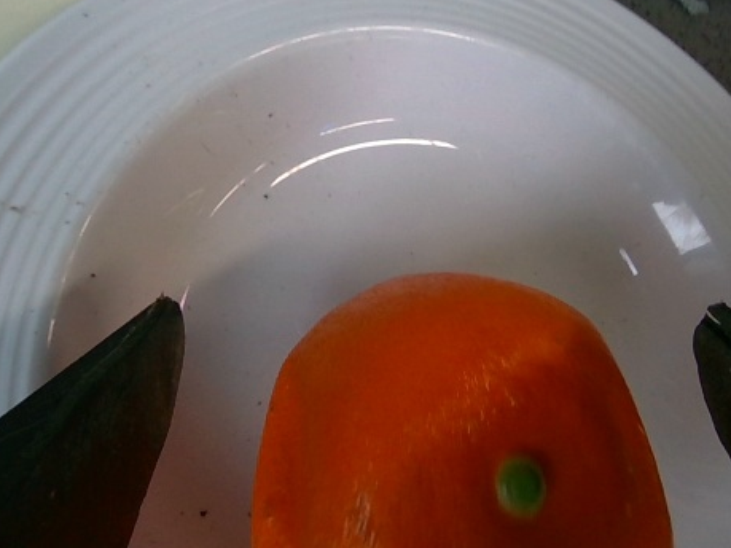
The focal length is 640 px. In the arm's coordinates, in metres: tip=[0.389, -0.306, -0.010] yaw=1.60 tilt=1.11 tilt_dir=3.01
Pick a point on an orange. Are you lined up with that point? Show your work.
Orange: pixel (453, 418)
Going straight down, the gripper lands at: (431, 321)
Error right in the picture ≈ -0.003 m
Error up in the picture ≈ -0.018 m
Picture right, in the arm's axes = (cos(yaw), sin(yaw)) = (cos(1.60), sin(1.60)) = (-0.029, 1.000)
Picture up, in the arm's axes = (-sin(yaw), cos(yaw)) = (-1.000, -0.029)
Move = error right × picture right + error up × picture up = -0.003 × (-0.029, 1.000) + (-0.018) × (-1.000, -0.029) = (0.018, -0.002) m
Goal = tip + move = (0.389, -0.306) + (0.018, -0.002) = (0.407, -0.308) m
Length of the move = √(0.018² + (-0.002)²) = 0.018 m
Lined up (within 0.02 m)? 0.018 < 0.02, so yes
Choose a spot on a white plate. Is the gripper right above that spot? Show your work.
White plate: pixel (287, 118)
Going straight down, the gripper lands at: (431, 321)
Error right in the picture ≈ -0.022 m
Error up in the picture ≈ 0.058 m
Picture right, in the arm's axes = (cos(yaw), sin(yaw)) = (cos(1.60), sin(1.60)) = (-0.029, 1.000)
Picture up, in the arm's axes = (-sin(yaw), cos(yaw)) = (-1.000, -0.029)
Move = error right × picture right + error up × picture up = -0.022 × (-0.029, 1.000) + 0.058 × (-1.000, -0.029) = (-0.057, -0.024) m
Goal = tip + move = (0.389, -0.306) + (-0.057, -0.024) = (0.332, -0.330) m
Length of the move = √((-0.057)² + (-0.024)²) = 0.062 m
Lined up (within 0.02 m)? 0.062 ≥ 0.02, so no
